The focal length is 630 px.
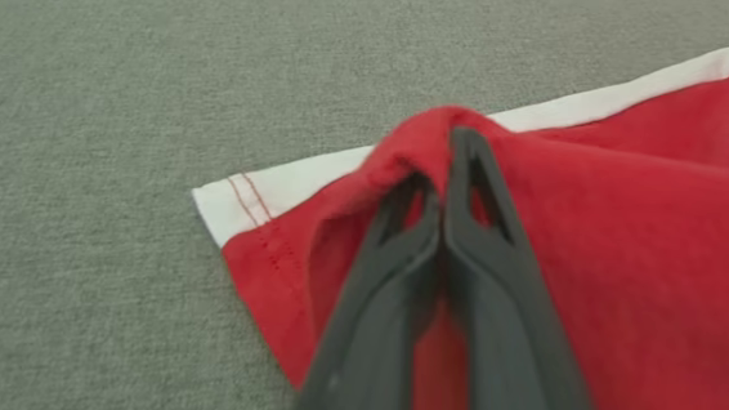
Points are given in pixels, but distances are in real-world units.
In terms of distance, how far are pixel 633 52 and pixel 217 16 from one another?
0.19 metres

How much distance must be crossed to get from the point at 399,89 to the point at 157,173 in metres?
0.09

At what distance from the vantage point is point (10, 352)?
170mm

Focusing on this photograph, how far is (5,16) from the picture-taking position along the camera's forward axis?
0.972 feet

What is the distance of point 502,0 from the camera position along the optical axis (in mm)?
308

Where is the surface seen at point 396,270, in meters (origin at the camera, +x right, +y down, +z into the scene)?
(0.004, 0.008, 0.078)

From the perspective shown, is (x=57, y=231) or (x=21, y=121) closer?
(x=57, y=231)

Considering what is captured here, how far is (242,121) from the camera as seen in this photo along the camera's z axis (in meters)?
0.23

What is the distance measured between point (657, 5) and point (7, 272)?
1.009 feet

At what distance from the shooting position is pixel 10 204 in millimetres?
204

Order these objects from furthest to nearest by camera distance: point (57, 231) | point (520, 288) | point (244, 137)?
point (244, 137) → point (57, 231) → point (520, 288)

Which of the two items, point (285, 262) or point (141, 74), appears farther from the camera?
point (141, 74)

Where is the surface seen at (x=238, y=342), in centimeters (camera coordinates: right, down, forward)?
(-3.2, 3.5, 17.0)

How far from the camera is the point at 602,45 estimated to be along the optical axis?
10.68 inches

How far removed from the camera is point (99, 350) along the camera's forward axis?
16.9 cm

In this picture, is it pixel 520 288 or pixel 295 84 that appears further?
pixel 295 84

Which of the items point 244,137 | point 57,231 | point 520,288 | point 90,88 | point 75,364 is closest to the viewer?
point 520,288

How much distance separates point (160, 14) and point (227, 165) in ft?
0.40

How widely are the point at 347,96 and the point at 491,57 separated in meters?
0.07

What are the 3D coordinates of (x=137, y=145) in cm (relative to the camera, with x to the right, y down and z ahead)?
(-7.8, -2.1, 22.1)

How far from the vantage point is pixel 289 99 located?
23.8cm

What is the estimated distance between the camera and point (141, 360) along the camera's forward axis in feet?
0.55

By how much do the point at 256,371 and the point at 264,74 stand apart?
0.13 metres
